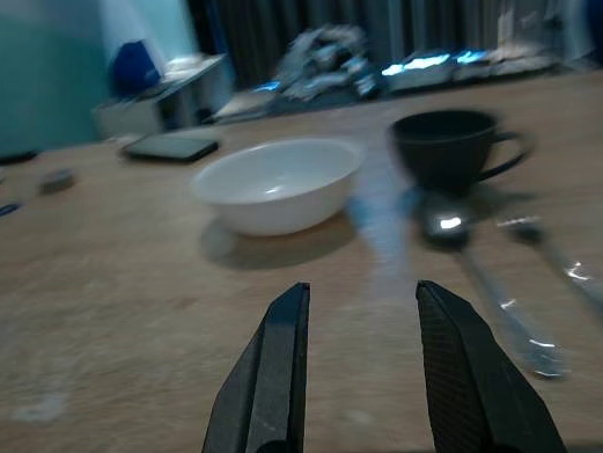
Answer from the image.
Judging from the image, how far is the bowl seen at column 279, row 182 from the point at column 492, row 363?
0.400 metres.
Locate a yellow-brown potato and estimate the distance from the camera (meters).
I don't see a yellow-brown potato.
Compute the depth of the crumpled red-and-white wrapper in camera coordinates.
This image doesn't seem to have a crumpled red-and-white wrapper in it.
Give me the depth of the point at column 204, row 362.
0.280 metres.
